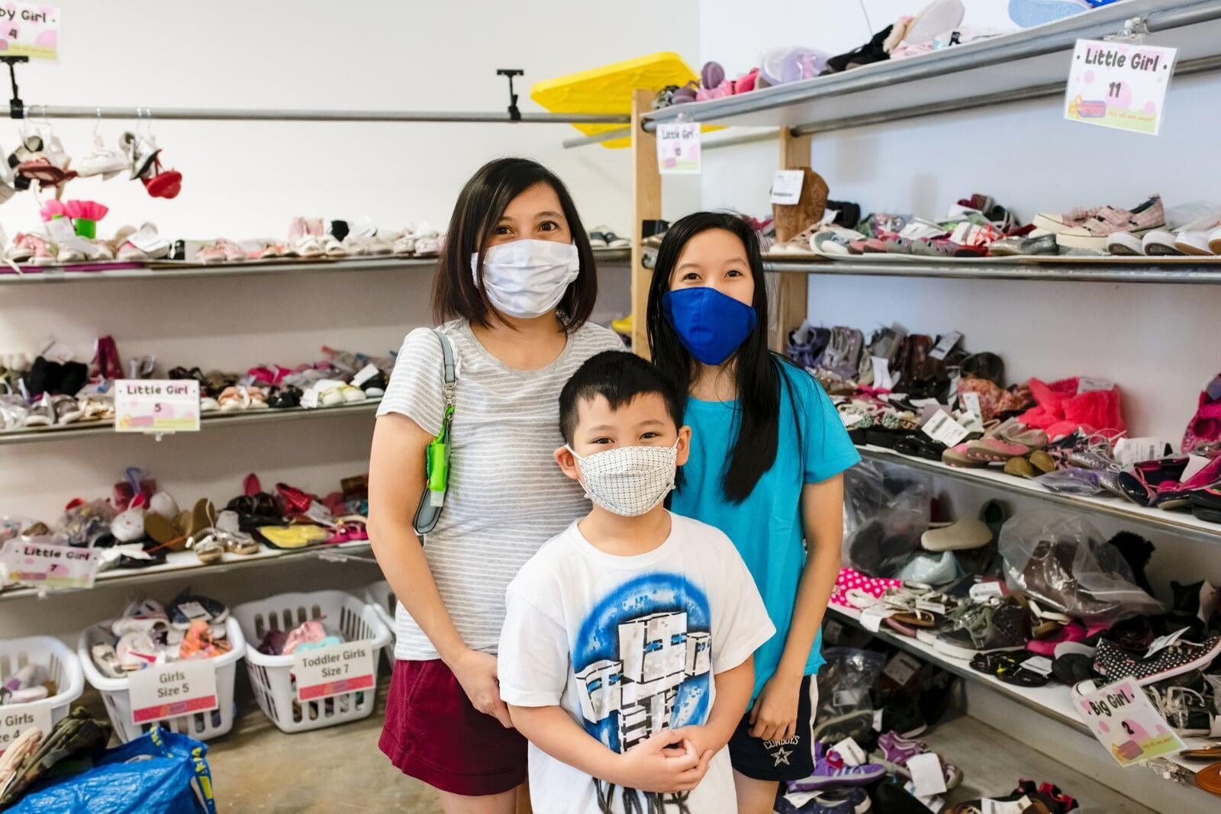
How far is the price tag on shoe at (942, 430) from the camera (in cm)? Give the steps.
Edges: (929, 417), (959, 442)
Physical span across the view ≈ 11.2 cm
Span in pixels = √((959 − 929)² + (442 − 417)²) = 39 px
Focal length ≈ 950 px
Depth = focal length × physical span / span in pixels = 950 × 11.2 / 39 = 272.8 cm
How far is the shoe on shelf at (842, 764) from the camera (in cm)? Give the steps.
Edges: (788, 783), (886, 772)
Physical span across the view ≈ 27.3 cm
Span in pixels = √((886 − 788)² + (783 − 772)²) = 99 px
Depth = focal length × physical span / span in pixels = 950 × 27.3 / 99 = 262.0 cm
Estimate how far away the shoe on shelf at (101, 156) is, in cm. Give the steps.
Edges: (72, 163), (129, 163)
Physical span across the view ≈ 17.5 cm
Span in pixels = 129 − 72 = 57 px
Depth = focal length × physical span / span in pixels = 950 × 17.5 / 57 = 291.7 cm
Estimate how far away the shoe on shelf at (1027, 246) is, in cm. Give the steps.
Edges: (987, 248), (1057, 244)
Physical span across the view ≈ 16.9 cm
Span in pixels = √((1057 − 987)² + (248 − 244)²) = 70 px
Depth = focal length × physical span / span in pixels = 950 × 16.9 / 70 = 229.4 cm
